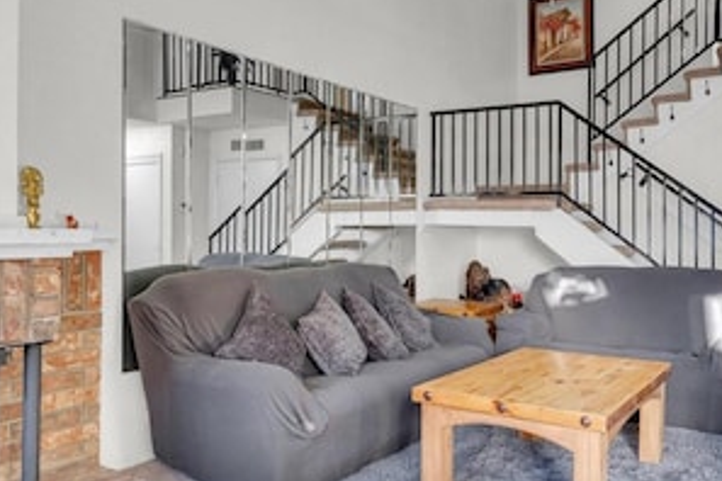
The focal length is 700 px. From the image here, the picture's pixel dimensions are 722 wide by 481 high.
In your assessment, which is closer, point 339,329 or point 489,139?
point 339,329

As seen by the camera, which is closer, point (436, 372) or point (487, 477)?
point (487, 477)

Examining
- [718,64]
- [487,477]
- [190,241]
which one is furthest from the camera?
[718,64]

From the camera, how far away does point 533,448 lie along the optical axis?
3505 millimetres

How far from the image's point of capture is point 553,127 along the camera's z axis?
22.4 ft

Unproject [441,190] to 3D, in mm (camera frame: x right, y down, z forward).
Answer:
(730, -447, 6173)

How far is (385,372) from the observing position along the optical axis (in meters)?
3.56

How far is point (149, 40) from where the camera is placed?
352 cm

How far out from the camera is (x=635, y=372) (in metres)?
3.21

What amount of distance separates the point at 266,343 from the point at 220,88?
1.43 metres

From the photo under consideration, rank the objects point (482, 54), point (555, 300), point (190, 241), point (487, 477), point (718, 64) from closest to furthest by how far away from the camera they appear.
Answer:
point (487, 477) → point (190, 241) → point (555, 300) → point (718, 64) → point (482, 54)

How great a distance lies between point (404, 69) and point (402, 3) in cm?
51

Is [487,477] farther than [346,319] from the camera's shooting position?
No

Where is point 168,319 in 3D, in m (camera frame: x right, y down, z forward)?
(-0.86, 0.36, 3.25)

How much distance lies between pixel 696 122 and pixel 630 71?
3.47 feet

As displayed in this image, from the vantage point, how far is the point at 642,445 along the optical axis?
335 cm

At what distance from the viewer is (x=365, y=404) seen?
325 centimetres

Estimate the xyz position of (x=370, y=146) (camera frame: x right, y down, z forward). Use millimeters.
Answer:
(88, -710, 5273)

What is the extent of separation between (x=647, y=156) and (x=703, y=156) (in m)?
0.45

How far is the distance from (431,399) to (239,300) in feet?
4.05

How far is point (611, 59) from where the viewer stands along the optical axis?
6665 millimetres

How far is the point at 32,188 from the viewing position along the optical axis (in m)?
2.72

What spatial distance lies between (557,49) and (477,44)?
0.93 meters
